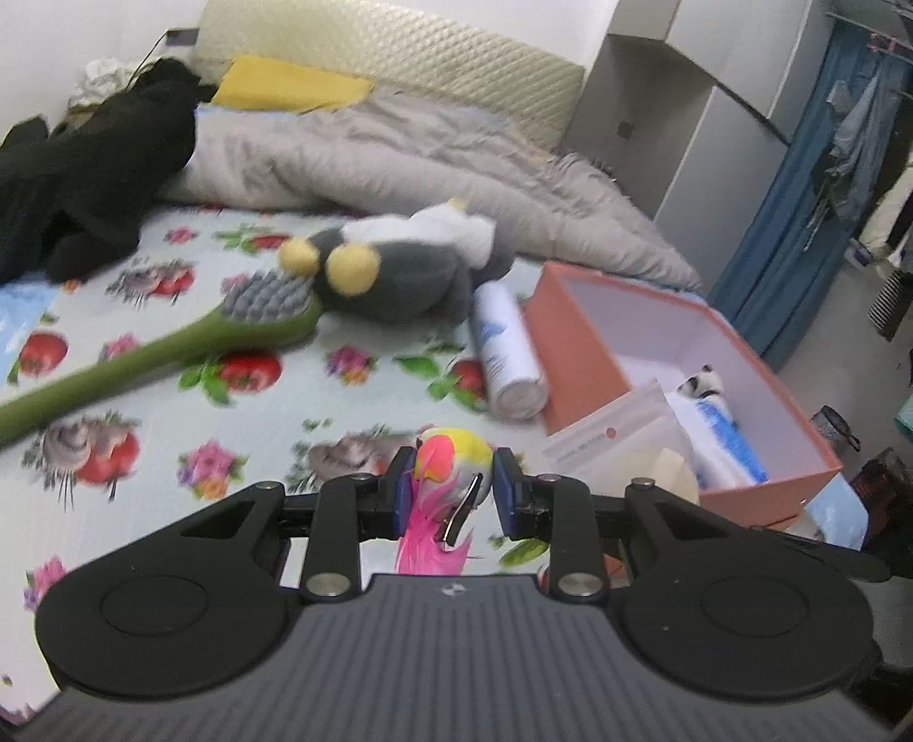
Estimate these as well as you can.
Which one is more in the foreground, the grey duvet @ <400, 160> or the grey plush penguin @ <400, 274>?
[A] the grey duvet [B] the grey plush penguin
B
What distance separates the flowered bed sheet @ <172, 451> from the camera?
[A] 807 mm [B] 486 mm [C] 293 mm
C
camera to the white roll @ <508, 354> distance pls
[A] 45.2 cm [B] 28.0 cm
A
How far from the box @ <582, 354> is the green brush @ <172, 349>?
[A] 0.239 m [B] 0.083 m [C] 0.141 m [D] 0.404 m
D
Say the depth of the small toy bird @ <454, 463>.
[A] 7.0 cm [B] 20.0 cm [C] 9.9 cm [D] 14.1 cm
D
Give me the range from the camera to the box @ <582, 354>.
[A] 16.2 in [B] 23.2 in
A
